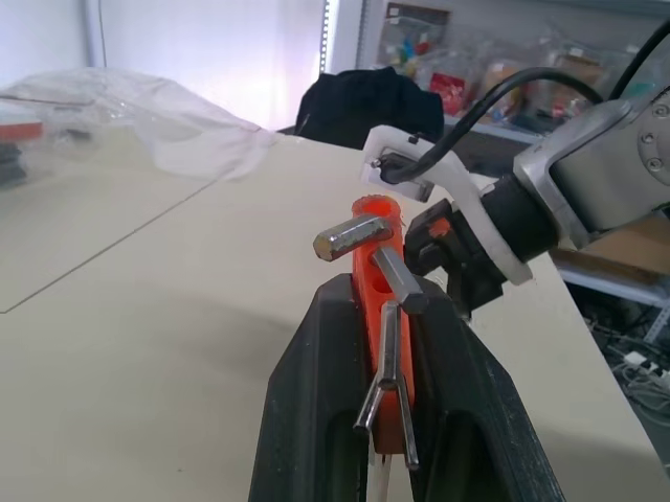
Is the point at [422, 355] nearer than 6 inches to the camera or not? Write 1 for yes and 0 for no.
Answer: 1
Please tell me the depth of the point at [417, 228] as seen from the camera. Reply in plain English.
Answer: Roughly 9.3 inches.
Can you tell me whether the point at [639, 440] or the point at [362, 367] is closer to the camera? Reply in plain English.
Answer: Pretty sure it's the point at [362, 367].
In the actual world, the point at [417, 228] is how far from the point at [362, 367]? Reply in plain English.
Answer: Just about 7.1 inches.
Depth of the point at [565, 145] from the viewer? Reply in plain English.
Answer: Depth: 7.7 inches.
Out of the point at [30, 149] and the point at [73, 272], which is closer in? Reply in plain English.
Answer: the point at [73, 272]
